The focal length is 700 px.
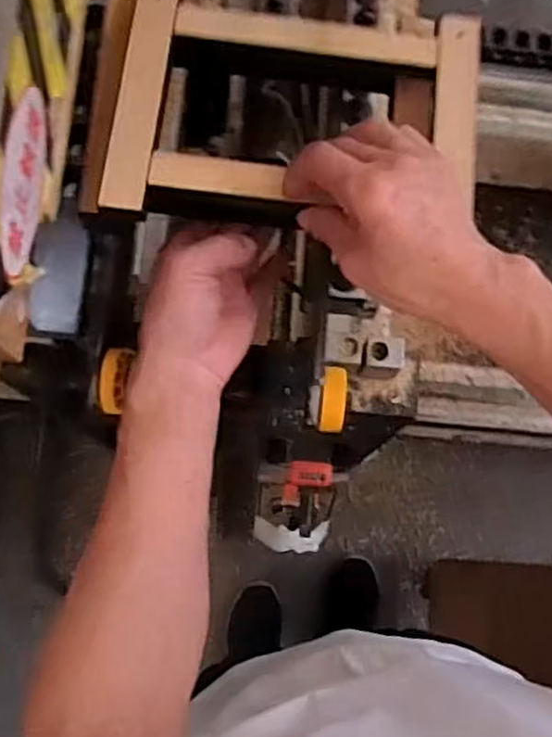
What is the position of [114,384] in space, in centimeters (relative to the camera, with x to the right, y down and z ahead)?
(-11.3, 1.2, 50.6)

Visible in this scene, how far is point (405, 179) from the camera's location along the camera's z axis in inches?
15.64

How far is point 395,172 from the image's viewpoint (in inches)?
15.61

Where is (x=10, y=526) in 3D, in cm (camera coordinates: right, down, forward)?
(-58.5, 35.1, 156.5)

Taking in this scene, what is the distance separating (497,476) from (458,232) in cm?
122.7

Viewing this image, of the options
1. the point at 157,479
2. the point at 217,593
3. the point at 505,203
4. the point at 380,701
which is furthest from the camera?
the point at 505,203

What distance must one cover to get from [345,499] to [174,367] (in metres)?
1.117

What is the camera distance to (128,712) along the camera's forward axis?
36.2 cm

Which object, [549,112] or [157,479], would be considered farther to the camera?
[549,112]

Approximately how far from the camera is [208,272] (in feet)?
1.542

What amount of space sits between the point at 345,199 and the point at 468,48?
192mm

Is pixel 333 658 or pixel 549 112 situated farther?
pixel 549 112

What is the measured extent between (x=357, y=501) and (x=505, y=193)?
2.673 feet

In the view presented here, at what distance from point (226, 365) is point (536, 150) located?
1.244 m

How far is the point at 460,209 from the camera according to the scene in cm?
42.3

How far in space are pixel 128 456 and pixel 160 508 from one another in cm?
3.9

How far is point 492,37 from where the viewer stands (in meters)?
1.647

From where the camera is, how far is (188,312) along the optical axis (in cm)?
45.9

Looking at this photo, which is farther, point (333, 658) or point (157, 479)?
point (333, 658)

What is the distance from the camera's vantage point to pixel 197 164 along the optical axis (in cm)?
48.6

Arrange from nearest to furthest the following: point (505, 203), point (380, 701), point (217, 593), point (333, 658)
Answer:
point (380, 701) < point (333, 658) < point (217, 593) < point (505, 203)

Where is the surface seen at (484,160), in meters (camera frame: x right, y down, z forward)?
(0.477, -0.467, 1.634)

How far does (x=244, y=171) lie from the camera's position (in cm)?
48.2
